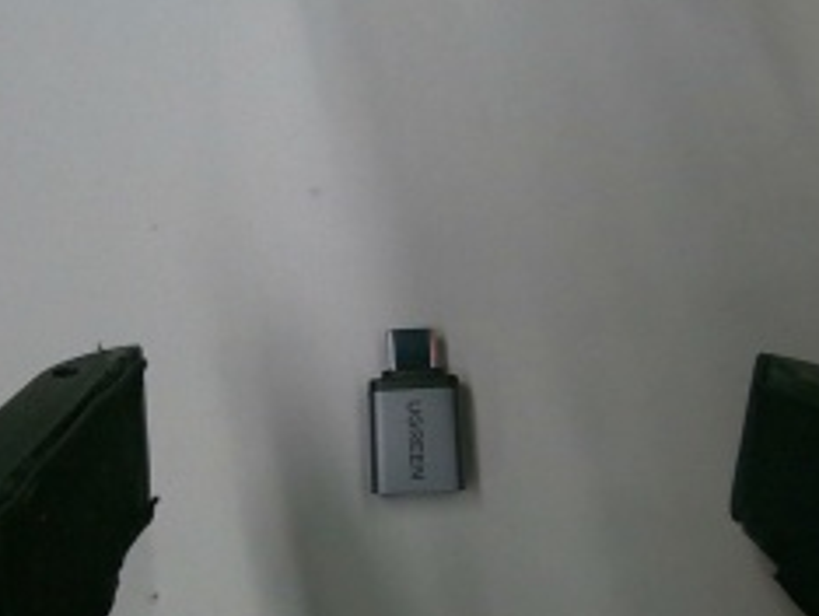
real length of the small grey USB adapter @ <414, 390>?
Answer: about 2.6cm
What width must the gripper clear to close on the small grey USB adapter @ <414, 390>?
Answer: about 1.3cm
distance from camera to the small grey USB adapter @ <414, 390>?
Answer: about 12.2cm
